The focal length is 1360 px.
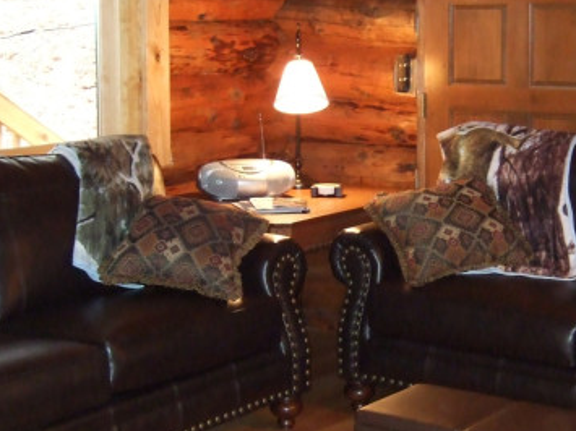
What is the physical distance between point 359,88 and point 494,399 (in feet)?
8.68

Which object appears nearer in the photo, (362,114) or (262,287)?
(262,287)

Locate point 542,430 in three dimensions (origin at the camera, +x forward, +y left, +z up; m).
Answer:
(3.55, -0.66, -0.56)

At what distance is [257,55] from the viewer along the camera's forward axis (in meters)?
6.35

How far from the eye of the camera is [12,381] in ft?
12.2

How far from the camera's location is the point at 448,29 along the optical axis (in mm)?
5865

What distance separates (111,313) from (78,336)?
21 centimetres

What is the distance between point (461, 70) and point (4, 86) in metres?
1.93

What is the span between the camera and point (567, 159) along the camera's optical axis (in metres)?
4.82

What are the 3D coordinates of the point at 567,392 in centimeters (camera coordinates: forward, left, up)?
(434, -89, -57)

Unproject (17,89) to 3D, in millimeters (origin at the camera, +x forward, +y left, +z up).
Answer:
(5410, 1071, 498)

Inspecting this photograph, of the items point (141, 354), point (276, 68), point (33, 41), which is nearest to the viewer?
point (141, 354)

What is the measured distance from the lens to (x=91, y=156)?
4630 millimetres

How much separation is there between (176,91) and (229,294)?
5.65 feet

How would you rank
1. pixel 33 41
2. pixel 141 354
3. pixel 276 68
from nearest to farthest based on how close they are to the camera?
pixel 141 354 → pixel 33 41 → pixel 276 68

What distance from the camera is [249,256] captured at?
4595 mm

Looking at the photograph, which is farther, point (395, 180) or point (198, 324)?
point (395, 180)

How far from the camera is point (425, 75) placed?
5.99 meters

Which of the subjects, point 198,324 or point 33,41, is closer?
point 198,324

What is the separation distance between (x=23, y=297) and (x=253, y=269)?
0.76 meters

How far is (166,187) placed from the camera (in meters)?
5.97

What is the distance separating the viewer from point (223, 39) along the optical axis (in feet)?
20.1

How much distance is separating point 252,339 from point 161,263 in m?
0.39
